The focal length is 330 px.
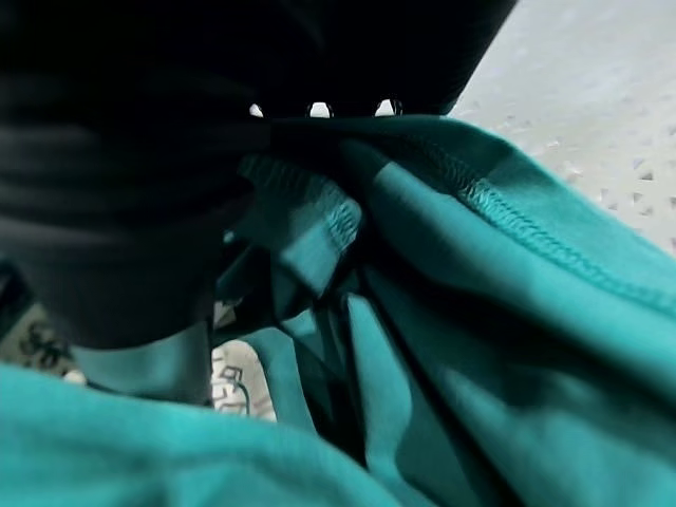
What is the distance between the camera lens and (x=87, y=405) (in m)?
0.070

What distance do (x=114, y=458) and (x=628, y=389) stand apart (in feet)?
0.379

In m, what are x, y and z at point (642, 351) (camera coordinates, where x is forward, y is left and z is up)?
(0.076, -0.073, -0.019)

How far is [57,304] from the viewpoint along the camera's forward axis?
0.068m

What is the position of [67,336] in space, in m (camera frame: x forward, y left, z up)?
(0.074, 0.056, -0.015)

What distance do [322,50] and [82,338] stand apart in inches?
3.19

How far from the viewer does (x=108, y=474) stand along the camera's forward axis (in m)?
0.070

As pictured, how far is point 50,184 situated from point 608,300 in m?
0.115

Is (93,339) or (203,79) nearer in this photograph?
(203,79)

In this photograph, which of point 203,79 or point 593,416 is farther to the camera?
point 593,416

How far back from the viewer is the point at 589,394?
79 mm

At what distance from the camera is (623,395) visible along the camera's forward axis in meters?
0.078

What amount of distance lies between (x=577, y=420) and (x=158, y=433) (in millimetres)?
95

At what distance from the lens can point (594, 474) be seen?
7.8 cm

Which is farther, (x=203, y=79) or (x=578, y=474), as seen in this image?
(x=578, y=474)

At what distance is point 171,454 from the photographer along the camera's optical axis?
0.232 feet

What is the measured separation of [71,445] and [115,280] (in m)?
0.035

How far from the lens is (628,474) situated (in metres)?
0.075

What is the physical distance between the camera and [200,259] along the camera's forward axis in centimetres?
7.1

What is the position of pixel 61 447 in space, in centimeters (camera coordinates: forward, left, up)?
(6.8, 5.3, -3.6)
